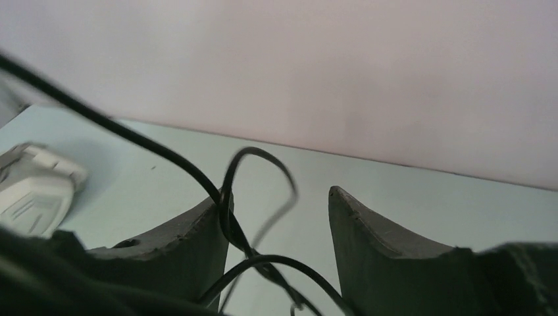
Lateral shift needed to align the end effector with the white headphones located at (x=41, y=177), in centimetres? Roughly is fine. Left: 35 centimetres.
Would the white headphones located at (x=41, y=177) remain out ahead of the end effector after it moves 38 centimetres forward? No.
